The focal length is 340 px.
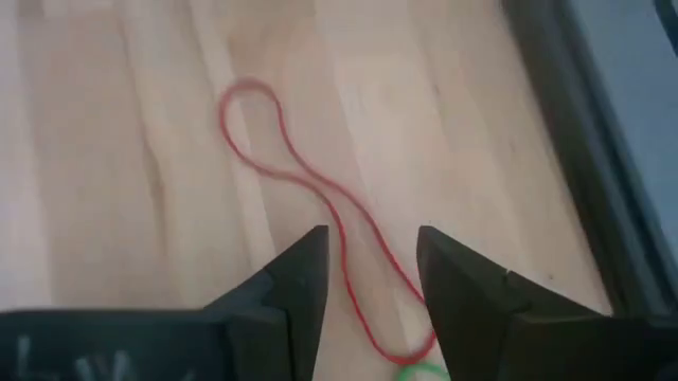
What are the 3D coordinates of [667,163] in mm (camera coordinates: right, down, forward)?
(147, -12, 152)

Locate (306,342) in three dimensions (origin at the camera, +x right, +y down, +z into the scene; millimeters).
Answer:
(-8, 36, 82)

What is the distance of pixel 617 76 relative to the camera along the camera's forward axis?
0.16m

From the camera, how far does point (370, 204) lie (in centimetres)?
15.5

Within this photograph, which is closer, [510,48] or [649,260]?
[649,260]

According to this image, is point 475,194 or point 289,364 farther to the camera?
point 475,194

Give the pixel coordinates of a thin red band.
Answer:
[333, 210]

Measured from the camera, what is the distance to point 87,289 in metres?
0.14

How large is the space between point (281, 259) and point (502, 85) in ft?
0.48

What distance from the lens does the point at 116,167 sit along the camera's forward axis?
0.494 ft

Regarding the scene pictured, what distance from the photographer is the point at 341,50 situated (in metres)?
0.17

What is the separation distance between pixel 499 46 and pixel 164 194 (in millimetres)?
175

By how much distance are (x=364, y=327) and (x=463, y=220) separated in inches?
2.56

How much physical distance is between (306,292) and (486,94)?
0.14 metres

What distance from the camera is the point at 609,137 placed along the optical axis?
0.15m

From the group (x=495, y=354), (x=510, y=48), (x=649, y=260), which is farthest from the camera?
(x=510, y=48)

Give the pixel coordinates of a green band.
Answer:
[424, 373]

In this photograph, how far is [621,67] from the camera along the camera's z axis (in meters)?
0.16

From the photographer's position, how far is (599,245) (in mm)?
159
